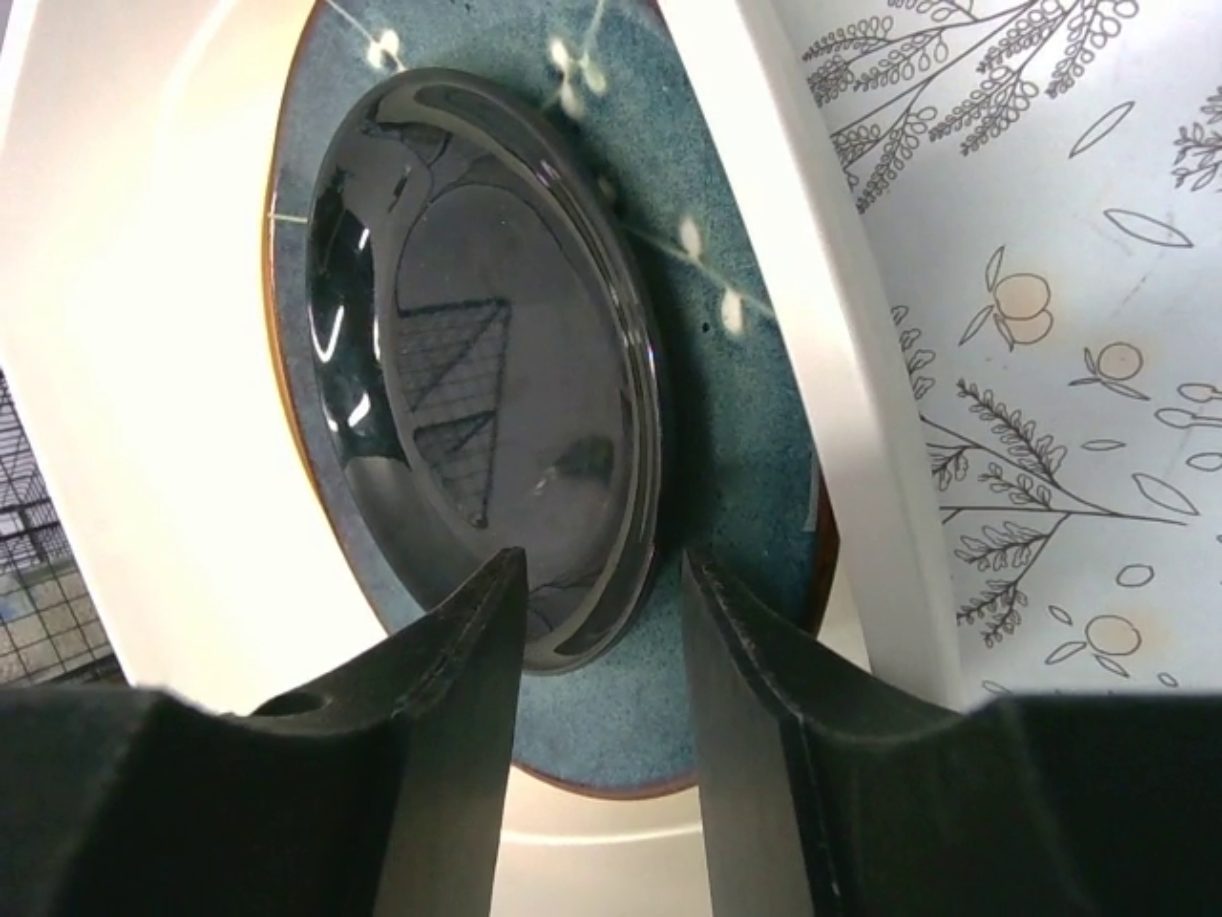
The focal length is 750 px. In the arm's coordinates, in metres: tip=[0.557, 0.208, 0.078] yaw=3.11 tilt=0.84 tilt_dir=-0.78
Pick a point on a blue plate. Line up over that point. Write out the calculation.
Blue plate: pixel (604, 726)
Spot straight below the gripper: (649, 539)
Error right in the image ≈ -0.014 m
Error up in the image ≈ -0.056 m
Image right, in the arm's axes = (cos(yaw), sin(yaw)) = (cos(3.11), sin(3.11)) = (-1.000, 0.032)
Image up, in the arm's axes = (-sin(yaw), cos(yaw)) = (-0.032, -1.000)
Move = error right × image right + error up × image up = -0.014 × (-1.000, 0.032) + (-0.056) × (-0.032, -1.000) = (0.016, 0.056) m
Goal = tip + move = (0.557, 0.208) + (0.016, 0.056) = (0.573, 0.264) m
Length of the move = √(0.016² + 0.056²) = 0.058 m
Lined up before the move (within 0.02 m)? 0.058 ≥ 0.02, so no
